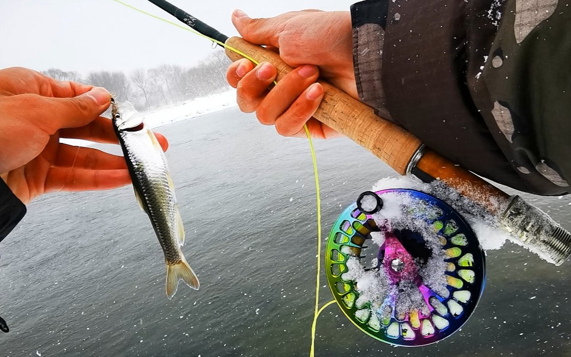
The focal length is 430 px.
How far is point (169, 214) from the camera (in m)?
0.336
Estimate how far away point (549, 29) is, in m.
0.180
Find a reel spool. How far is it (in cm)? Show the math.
Pixel: (404, 267)
Edge pixels: (342, 213), (466, 320)
Apparent size = sqrt((466 - 342)^2 + (320 - 213)^2) = 164 px
Physical size: about 9.6 cm
Depth = focal length * physical size / apparent size = 430 * 9.6 / 164 = 25.2 cm
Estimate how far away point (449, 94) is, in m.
0.222
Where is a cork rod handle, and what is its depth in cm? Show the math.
Pixel: (375, 131)
Edge pixels: (228, 41), (507, 195)
Apparent size = sqrt((507 - 228)^2 + (195 - 41)^2) = 319 px
Physical size: about 21.0 cm
Depth = focal length * physical size / apparent size = 430 * 21.0 / 319 = 28.3 cm
